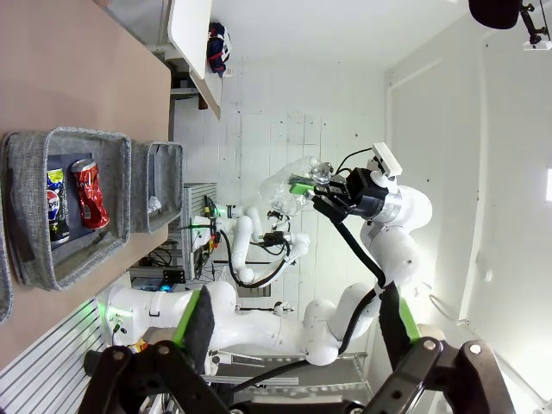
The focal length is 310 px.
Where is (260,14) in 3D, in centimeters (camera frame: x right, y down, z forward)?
(-15.4, -163.9, 223.1)

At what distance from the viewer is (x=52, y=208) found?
36.9cm

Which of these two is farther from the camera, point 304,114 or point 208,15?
point 304,114

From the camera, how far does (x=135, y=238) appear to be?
78.5cm

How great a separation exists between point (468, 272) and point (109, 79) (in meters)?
2.28

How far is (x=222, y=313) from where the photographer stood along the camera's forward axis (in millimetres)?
827

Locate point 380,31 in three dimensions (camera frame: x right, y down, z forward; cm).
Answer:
(91.0, -160.8, 236.2)

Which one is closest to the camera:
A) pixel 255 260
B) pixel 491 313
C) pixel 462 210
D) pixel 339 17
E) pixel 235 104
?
pixel 491 313

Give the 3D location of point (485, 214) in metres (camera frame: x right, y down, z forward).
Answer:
(1.387, 0.014, 1.786)

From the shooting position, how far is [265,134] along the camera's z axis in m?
3.43

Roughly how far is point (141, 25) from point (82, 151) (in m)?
1.67

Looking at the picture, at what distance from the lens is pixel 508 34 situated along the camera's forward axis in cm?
132.3

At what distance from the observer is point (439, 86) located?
2.27 meters

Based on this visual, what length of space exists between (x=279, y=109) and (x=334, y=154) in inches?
31.75

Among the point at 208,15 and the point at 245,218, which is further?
the point at 245,218

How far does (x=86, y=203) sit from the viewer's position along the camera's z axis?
0.49 meters

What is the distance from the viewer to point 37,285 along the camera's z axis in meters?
0.35

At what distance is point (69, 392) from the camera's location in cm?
57.3

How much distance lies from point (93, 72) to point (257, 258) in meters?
2.54

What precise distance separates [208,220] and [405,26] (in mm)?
2240

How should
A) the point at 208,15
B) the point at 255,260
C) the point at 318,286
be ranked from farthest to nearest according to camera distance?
the point at 318,286
the point at 255,260
the point at 208,15

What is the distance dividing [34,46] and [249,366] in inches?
155.93

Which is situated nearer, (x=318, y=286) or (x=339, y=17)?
(x=339, y=17)
